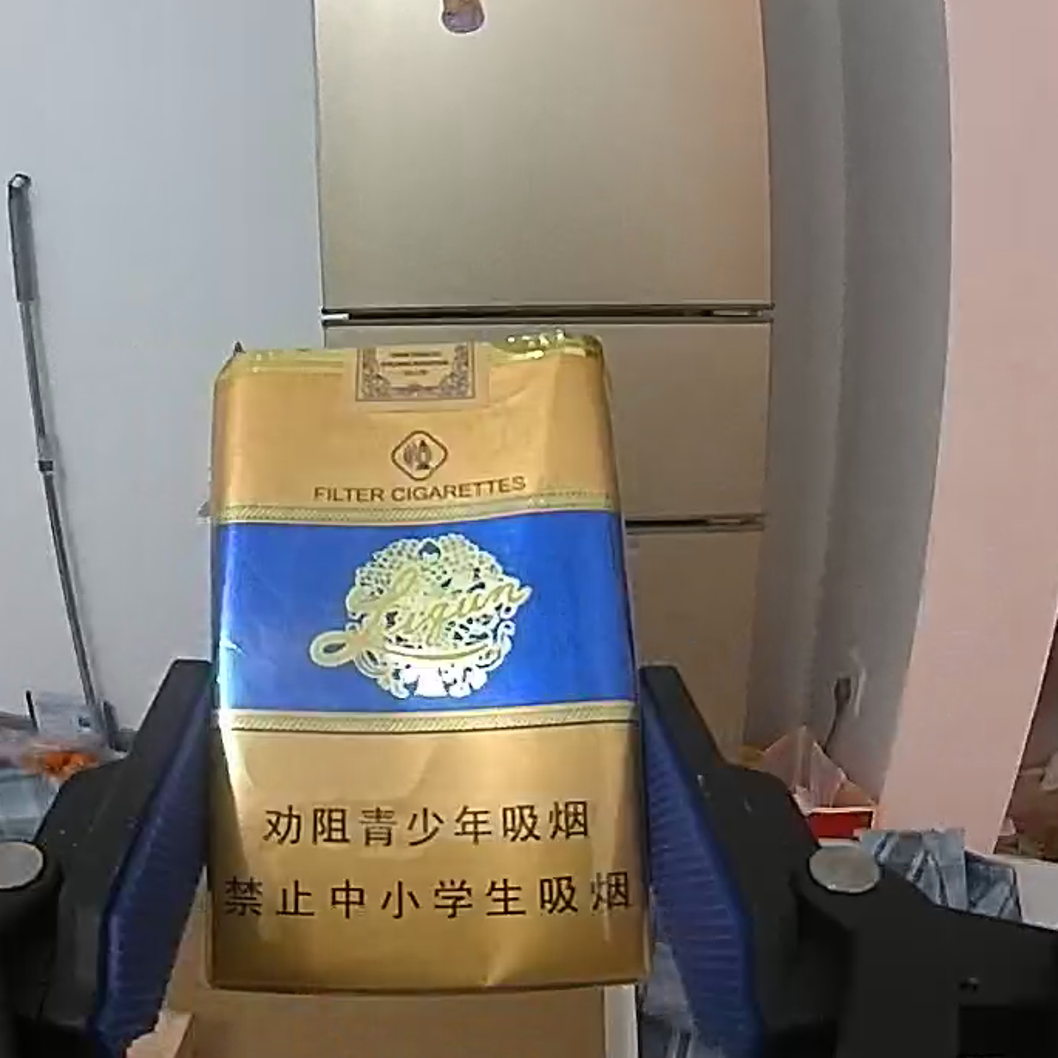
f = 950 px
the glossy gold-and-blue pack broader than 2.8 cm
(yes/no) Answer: Yes.
